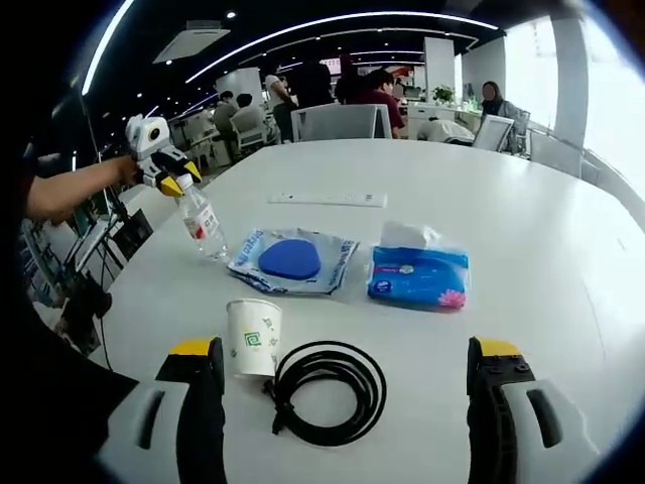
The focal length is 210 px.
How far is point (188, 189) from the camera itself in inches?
10.79

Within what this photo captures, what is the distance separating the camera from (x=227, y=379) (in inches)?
8.28

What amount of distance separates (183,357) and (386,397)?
20.5 cm

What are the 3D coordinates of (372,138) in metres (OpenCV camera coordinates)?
(0.158, -0.511, 0.918)

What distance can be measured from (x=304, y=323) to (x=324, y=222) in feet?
0.747

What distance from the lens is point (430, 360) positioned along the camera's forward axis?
8.24 inches

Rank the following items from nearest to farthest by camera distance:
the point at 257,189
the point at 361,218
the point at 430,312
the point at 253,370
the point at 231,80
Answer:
the point at 253,370 → the point at 430,312 → the point at 361,218 → the point at 257,189 → the point at 231,80

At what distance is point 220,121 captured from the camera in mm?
2683

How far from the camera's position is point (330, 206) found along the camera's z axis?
485 mm

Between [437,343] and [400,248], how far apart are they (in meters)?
0.134

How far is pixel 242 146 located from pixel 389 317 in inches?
131.37

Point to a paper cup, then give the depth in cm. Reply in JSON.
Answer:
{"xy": [254, 338], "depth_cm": 19.8}

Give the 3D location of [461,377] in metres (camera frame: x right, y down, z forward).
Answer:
(0.142, 0.153, 0.183)

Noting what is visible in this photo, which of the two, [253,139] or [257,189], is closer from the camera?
[257,189]

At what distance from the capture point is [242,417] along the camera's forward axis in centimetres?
17.2

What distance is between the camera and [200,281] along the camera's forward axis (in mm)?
349

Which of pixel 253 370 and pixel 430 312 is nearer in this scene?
pixel 253 370

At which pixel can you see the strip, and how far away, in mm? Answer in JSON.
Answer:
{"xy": [328, 200], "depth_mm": 508}

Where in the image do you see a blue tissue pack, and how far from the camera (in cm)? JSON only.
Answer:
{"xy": [418, 274], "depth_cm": 27.0}

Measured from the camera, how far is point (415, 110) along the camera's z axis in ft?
7.868

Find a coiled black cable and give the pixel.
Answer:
(325, 376)

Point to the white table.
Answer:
[524,222]
